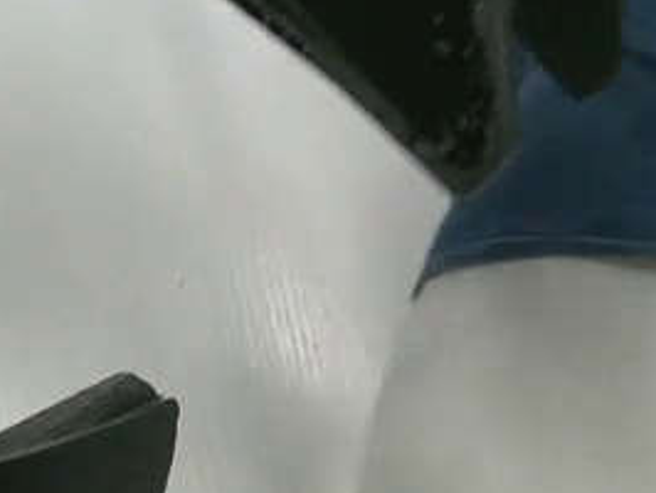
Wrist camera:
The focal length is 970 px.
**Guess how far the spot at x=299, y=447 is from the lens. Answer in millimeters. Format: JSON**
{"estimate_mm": 456}

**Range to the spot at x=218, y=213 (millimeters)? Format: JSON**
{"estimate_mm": 506}

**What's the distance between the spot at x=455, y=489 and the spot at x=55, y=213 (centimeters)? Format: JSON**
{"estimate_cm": 28.9}

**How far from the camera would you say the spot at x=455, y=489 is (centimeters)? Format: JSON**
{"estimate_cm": 29.3}

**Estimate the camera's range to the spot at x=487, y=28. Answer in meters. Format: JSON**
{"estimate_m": 0.150}

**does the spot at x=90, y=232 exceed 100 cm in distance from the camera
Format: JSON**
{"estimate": false}

